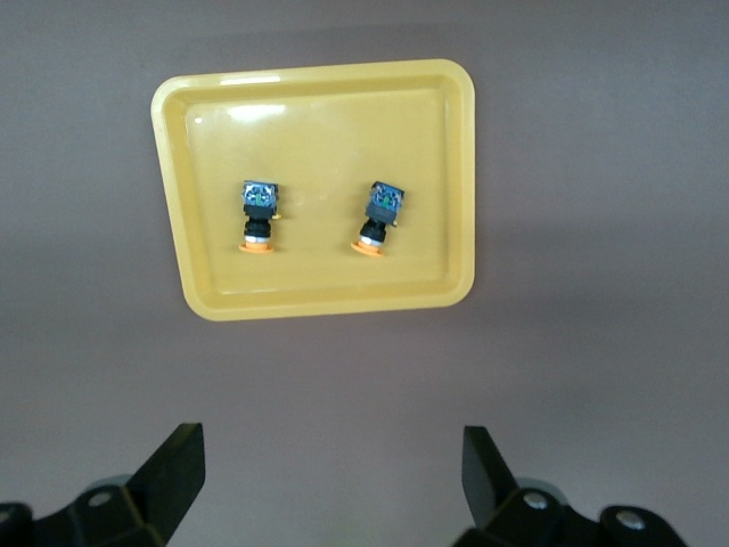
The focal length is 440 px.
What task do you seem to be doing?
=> I seem to be getting ready to pick up small parts from a tray.
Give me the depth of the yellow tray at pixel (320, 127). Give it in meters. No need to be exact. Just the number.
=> 0.49
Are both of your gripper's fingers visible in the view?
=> Yes, both are.
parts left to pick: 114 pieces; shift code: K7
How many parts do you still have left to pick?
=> I have 114 pieces left to pick.
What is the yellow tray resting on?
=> A plain grey surface.
